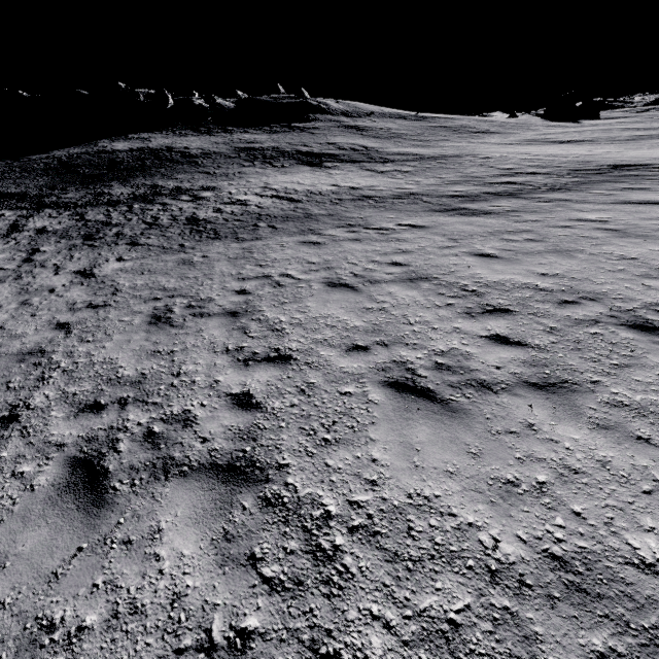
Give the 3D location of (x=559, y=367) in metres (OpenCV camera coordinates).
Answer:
(3.22, 0.53, 4.62)

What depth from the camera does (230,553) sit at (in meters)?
2.93

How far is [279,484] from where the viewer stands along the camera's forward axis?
3.47 metres

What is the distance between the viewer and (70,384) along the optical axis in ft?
18.0

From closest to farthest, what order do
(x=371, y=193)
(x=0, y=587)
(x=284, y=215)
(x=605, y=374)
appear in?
(x=0, y=587)
(x=605, y=374)
(x=284, y=215)
(x=371, y=193)

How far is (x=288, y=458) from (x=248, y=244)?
9778 mm

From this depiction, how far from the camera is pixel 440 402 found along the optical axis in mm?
4266

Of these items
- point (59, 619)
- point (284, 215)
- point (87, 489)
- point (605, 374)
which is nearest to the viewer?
point (59, 619)

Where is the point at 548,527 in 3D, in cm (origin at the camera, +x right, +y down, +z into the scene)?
(189, 171, 284)

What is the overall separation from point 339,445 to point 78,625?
8.59 ft

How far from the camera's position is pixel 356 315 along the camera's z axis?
6527 mm

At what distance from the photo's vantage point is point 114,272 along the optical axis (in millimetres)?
10750

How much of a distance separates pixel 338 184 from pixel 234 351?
1839 centimetres

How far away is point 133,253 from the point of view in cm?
1240

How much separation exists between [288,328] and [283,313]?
701 millimetres

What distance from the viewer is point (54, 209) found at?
20812mm

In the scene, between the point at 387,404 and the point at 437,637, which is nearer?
the point at 437,637

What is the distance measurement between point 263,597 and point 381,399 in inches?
98.1

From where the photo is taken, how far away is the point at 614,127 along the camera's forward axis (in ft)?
165

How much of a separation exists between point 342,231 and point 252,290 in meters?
5.67

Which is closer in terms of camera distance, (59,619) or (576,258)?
(59,619)

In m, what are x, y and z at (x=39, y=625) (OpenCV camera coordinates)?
(-2.30, 2.35, 2.62)

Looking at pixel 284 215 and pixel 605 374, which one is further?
pixel 284 215
